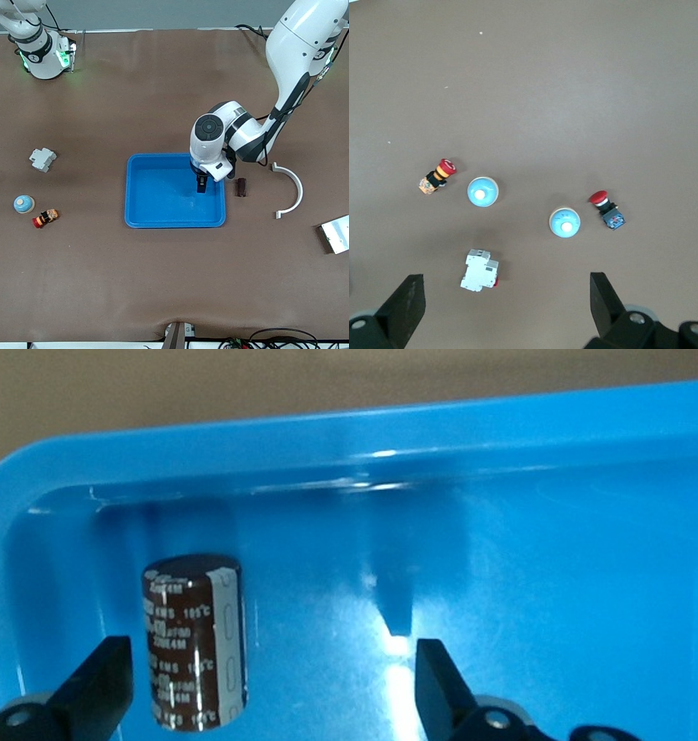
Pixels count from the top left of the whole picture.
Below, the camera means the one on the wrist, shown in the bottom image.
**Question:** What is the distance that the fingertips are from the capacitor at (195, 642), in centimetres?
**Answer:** 4.1 centimetres

